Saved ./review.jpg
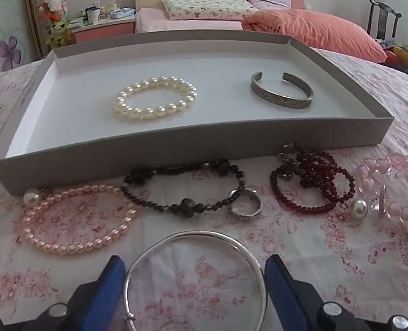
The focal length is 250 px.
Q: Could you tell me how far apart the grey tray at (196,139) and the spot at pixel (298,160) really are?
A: ~7.4 cm
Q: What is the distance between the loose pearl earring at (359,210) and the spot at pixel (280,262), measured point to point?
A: ~9.0 cm
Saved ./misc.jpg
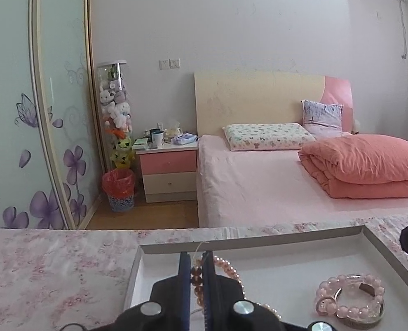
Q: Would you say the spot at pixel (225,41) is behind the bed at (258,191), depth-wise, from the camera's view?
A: Yep
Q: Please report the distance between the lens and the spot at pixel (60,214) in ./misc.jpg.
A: ~143.0 cm
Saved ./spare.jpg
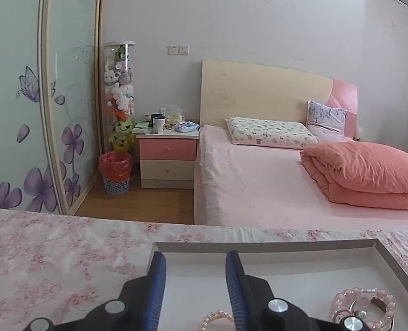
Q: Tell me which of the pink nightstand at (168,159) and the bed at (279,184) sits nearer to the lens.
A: The bed
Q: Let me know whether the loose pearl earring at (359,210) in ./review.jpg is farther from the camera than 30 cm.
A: Nope
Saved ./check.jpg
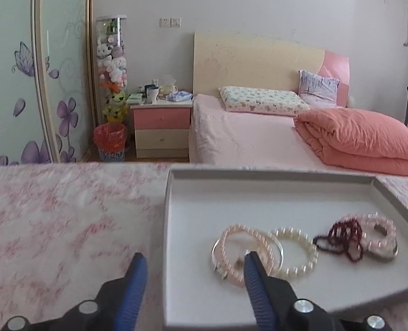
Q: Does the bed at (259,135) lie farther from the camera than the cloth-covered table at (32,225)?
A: Yep
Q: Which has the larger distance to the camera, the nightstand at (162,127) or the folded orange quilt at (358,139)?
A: The nightstand
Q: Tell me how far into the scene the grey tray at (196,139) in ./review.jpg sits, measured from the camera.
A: ~15.3 cm
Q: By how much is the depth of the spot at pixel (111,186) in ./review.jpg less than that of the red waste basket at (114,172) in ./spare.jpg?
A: 168.3 cm
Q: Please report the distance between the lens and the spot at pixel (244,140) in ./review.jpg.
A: ~16.3 cm
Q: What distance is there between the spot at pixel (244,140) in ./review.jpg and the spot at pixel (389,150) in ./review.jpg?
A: ~17.2 cm
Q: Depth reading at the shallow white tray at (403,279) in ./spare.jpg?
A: ~23.5 cm
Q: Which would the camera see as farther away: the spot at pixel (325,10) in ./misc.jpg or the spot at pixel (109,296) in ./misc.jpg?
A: The spot at pixel (325,10) in ./misc.jpg
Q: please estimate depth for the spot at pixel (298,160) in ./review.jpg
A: ~17.1 cm
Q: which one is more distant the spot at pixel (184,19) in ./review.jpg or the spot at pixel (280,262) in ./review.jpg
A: The spot at pixel (184,19) in ./review.jpg
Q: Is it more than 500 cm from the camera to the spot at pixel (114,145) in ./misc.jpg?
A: Nope
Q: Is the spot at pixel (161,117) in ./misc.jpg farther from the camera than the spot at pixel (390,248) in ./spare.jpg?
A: Yep
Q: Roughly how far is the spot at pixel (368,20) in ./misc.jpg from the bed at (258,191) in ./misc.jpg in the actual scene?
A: ~238.1 cm
